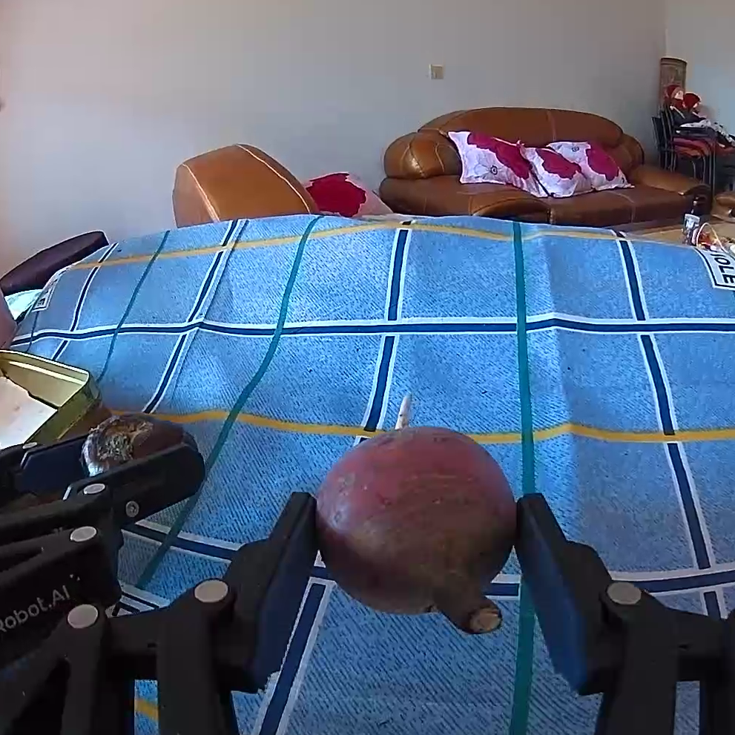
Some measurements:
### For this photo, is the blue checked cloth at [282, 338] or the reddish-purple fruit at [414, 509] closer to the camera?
the reddish-purple fruit

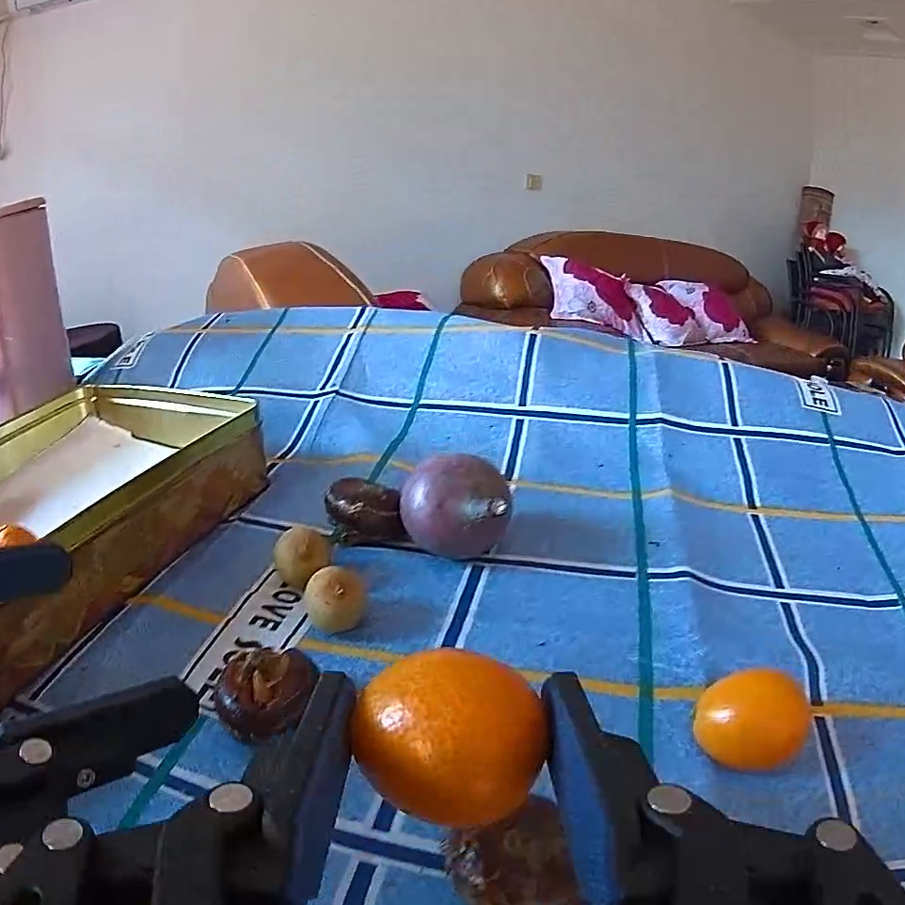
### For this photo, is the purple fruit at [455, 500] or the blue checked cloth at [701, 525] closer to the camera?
the purple fruit

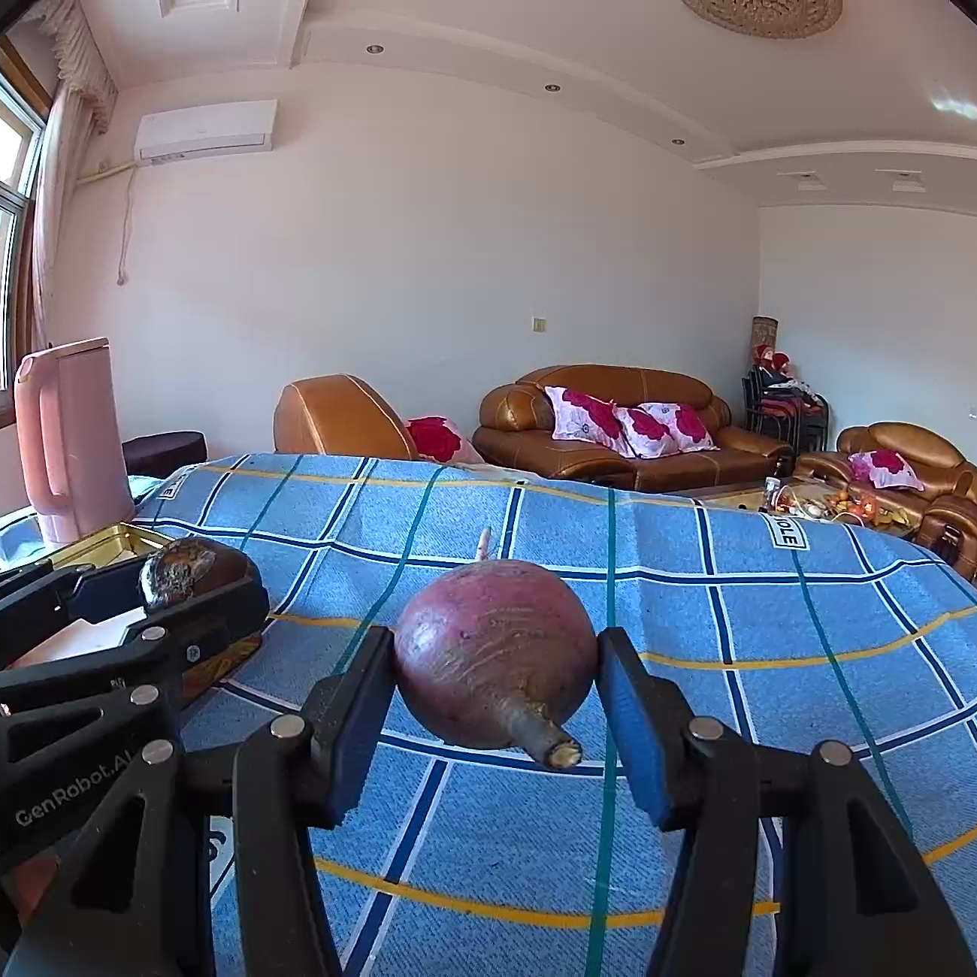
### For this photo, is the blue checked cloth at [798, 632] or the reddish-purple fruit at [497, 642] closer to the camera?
the reddish-purple fruit

